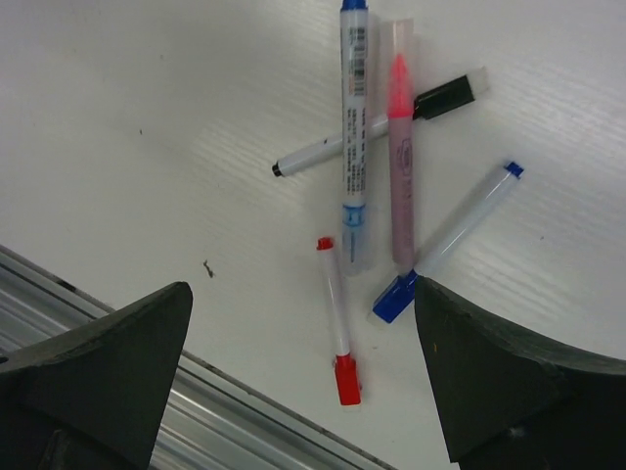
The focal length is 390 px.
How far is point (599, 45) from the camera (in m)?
0.158
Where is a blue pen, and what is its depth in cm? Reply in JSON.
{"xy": [355, 119], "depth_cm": 17.4}
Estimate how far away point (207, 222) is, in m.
0.237
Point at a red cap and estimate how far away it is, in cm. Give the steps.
Pixel: (348, 386)
Opposite edges: (343, 355), (351, 405)
Apparent span = √((351 − 343)² + (405 − 355)²) = 51 px
Real span ≈ 3.2 cm
Distance = focal length × real span ÷ apparent span = 390 × 3.2 ÷ 51 = 24.5 cm
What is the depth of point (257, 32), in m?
0.193
